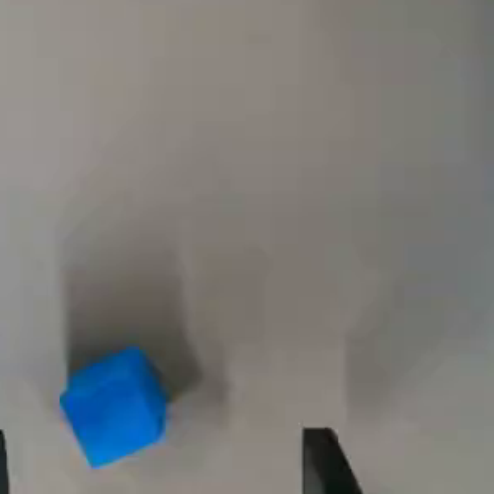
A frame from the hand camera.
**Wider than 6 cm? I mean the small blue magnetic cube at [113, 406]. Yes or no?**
no

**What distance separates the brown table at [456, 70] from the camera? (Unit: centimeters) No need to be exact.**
I'd say 16 cm.

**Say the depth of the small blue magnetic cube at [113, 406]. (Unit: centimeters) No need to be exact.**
It's 16 cm away.

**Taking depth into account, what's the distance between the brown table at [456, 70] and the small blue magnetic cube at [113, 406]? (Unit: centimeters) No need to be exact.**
Best guess: 12 cm.

